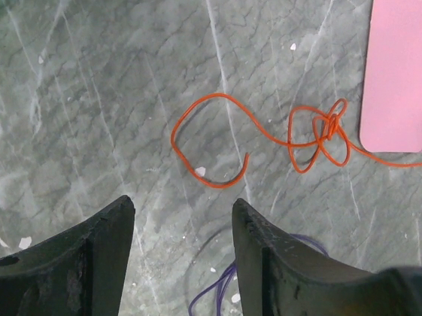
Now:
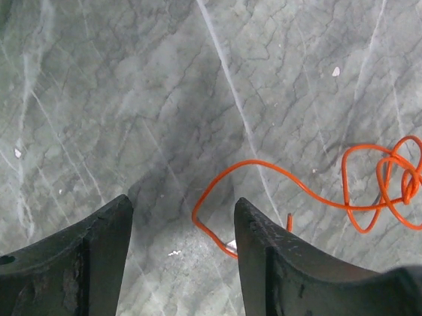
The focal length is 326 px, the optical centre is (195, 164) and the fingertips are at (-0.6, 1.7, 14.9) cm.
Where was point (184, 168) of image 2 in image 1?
[170, 98]
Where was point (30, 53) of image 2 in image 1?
out of view
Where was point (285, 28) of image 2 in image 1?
[260, 7]
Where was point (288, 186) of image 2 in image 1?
[249, 129]
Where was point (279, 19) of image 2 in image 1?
out of view
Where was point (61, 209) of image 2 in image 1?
[66, 114]
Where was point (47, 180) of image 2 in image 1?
[60, 87]
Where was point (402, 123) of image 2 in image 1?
[338, 96]
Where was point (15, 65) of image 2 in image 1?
out of view
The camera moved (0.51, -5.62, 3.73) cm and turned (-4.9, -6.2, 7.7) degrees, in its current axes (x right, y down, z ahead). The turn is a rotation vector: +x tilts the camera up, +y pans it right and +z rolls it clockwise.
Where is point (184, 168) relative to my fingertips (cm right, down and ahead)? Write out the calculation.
Same point in image 1: (170, 98)
Lens distortion: small
Corrected for the turn = (170, 98) rotated by (4.9, 6.2, -7.7) degrees = (194, 70)
Disparity in y = 70 - 168 = -98 px
Pixels from centre = 70 - 164 = -94 px
Depth = (focal length * move down - pixels from centre * move ahead) / disparity = (326 * (-5.62) - (-94) * 3.73) / (-98) = (-1832.12 - (-350.62)) / (-98) = -1481.5 / (-98) = 15.1 cm
Right of the camera = (x - centre x) * depth / focal length = (184 - 195) * 15.1 / 326 = -0.5 cm
Down from the camera = (y - centre y) * depth / focal length = (168 - 164) * 15.1 / 326 = 0.2 cm
From the fingertips = (right, down, depth) - fingertips = (-0.5, 0.2, 15.1) - (-0.6, 1.7, 14.9) = (0.1, -1.5, 0.2) cm
Between the fingers? maybe
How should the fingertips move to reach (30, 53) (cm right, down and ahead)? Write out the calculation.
Same point in image 1: out of view, so can't triangulate
Depth by eye ≈ 13.2 cm
Right of the camera ≈ -6.8 cm
Down from the camera ≈ -4.6 cm
From the fingertips = (right, down, depth) - fingertips = (-6.8, -4.6, 13.2) - (-0.6, 1.7, 14.9) = (-6.2, -6.3, -1.7) cm
Between the fingers? no
